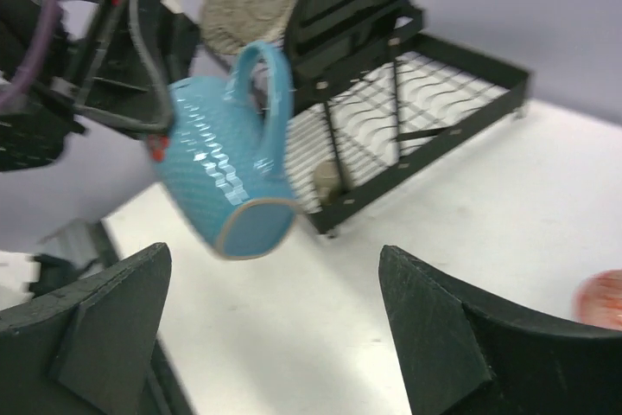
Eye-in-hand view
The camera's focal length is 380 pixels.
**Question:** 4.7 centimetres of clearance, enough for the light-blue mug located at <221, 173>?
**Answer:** no

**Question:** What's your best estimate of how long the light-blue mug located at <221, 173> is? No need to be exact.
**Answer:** ~11 centimetres

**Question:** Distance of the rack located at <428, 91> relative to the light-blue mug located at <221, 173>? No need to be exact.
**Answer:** ~64 centimetres

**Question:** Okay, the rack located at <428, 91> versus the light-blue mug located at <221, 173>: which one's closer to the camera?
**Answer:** the light-blue mug

